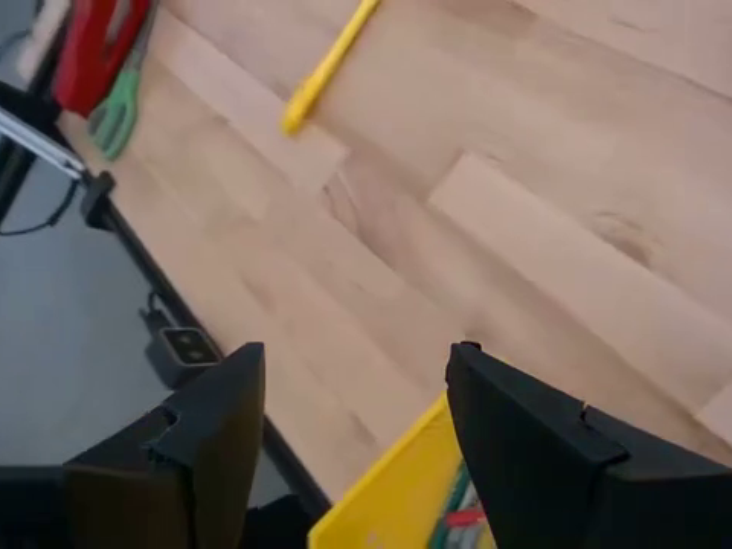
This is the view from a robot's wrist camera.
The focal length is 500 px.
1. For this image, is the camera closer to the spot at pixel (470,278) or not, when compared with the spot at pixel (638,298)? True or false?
false
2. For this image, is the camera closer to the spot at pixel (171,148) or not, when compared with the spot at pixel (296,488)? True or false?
false
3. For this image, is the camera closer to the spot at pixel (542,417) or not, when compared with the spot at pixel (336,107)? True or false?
true
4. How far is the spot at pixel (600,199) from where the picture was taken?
roughly 0.296 meters
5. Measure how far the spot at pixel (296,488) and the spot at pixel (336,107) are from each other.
roughly 0.292 meters
